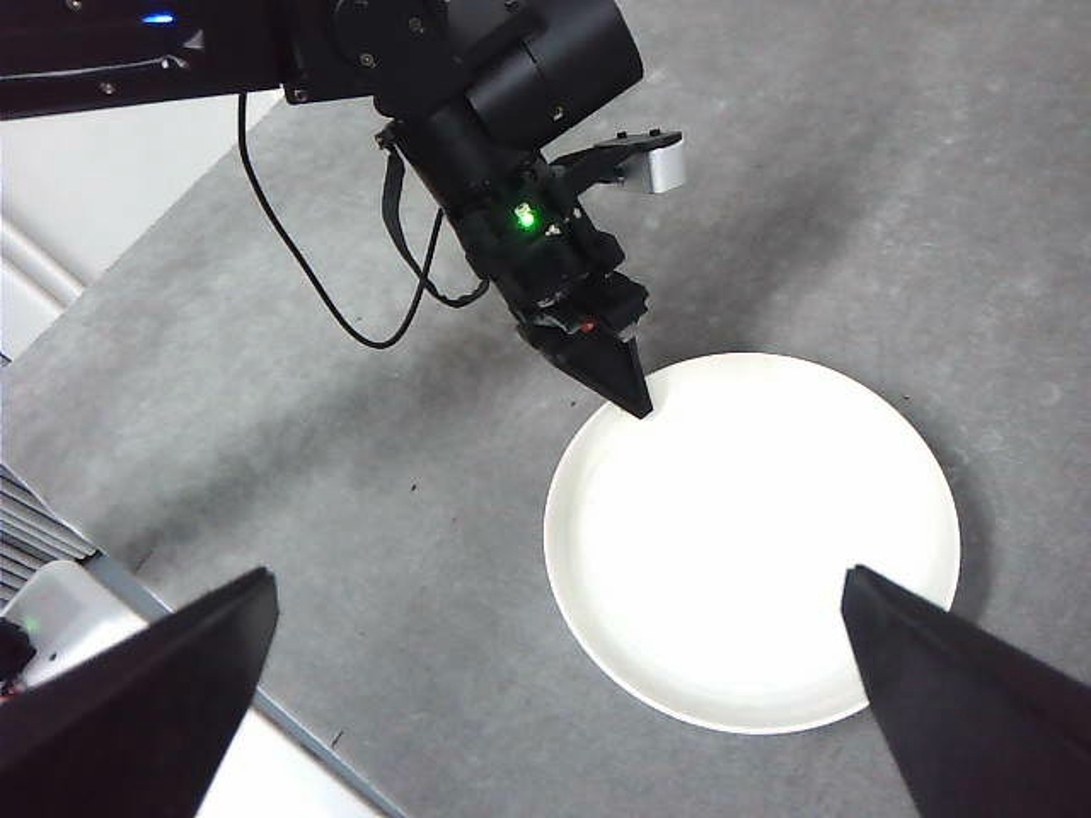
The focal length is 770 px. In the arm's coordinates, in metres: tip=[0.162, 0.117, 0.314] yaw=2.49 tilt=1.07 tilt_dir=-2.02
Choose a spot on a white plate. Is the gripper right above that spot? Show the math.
White plate: pixel (750, 537)
Spot straight below the gripper: below the picture
Error right in the picture ~ 0.012 m
Error up in the picture ~ 0.151 m
Picture right, in the arm's axes = (cos(yaw), sin(yaw)) = (cos(2.49), sin(2.49)) = (-0.795, 0.606)
Picture up, in the arm's axes = (-sin(yaw), cos(yaw)) = (-0.606, -0.795)
Move = error right * picture right + error up * picture up = 0.012 * (-0.795, 0.606) + 0.151 * (-0.606, -0.795) = (-0.101, -0.113) m
New position = tip + move = (0.162, 0.117) + (-0.101, -0.113) = (0.061, 0.004) m
Length of the move = sqrt((-0.101)**2 + (-0.113)**2) = 0.152 m
Lined up (within 0.02 m)? 0.152 >= 0.02, so no
